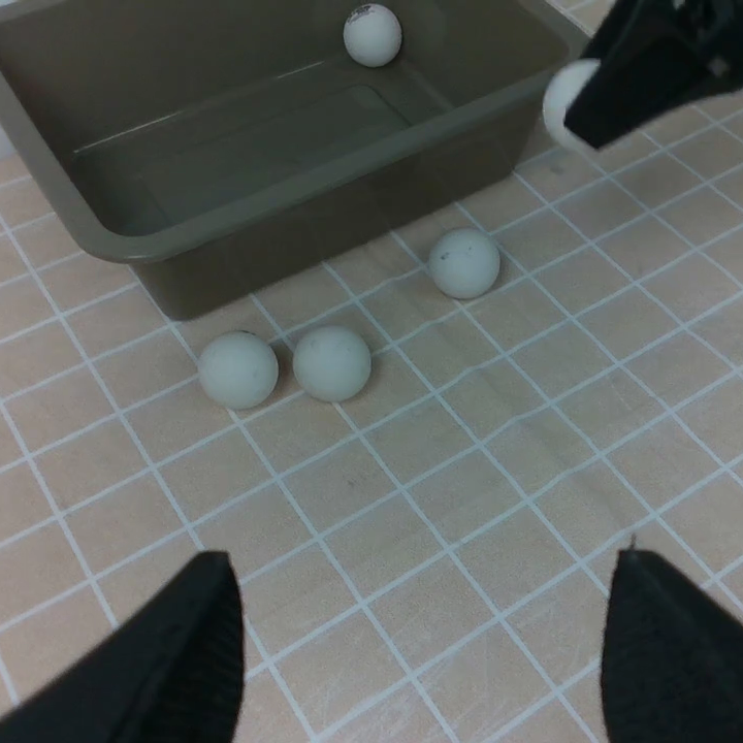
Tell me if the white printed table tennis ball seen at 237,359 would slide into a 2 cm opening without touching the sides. No.
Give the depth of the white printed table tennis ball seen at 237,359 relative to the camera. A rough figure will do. 46 cm.
